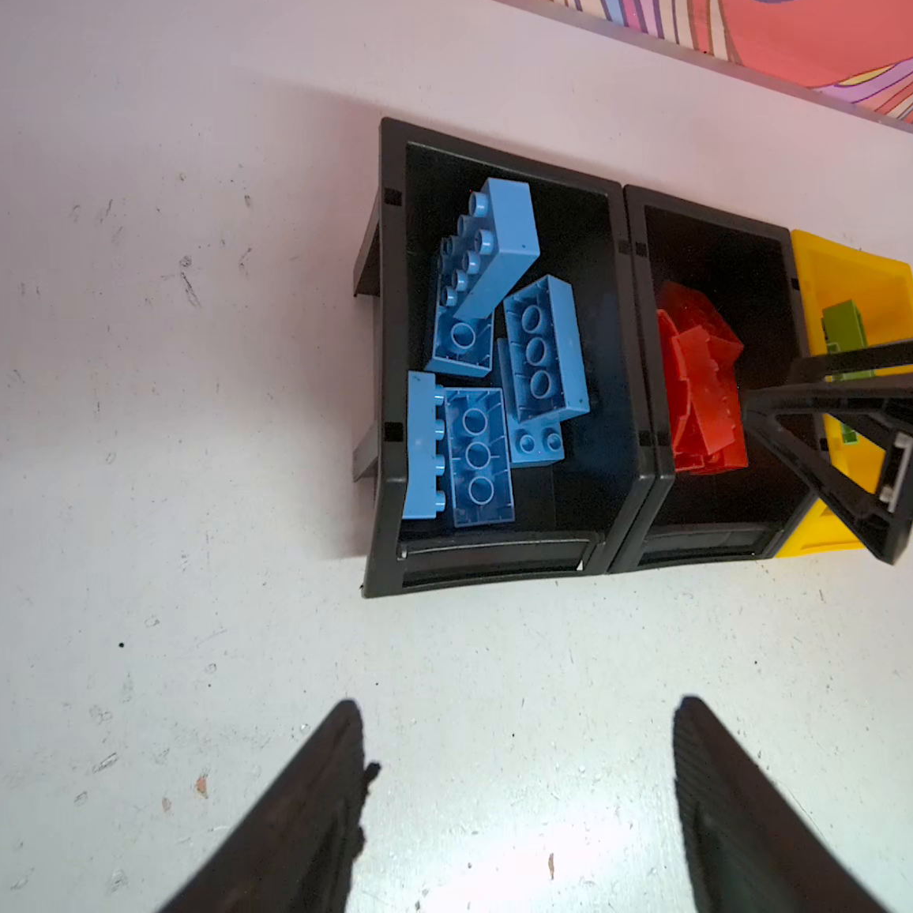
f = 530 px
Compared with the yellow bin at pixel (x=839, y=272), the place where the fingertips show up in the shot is lower.
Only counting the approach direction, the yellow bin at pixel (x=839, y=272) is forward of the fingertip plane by 29.0 centimetres.
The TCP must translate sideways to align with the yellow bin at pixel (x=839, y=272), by 21.1 centimetres to the right.
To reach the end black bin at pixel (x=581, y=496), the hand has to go right.
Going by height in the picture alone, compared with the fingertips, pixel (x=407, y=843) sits lower.
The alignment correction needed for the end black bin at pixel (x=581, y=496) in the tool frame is 3.3 centimetres to the right and 6.2 centimetres down.
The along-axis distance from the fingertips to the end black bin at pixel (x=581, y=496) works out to 16.5 centimetres.
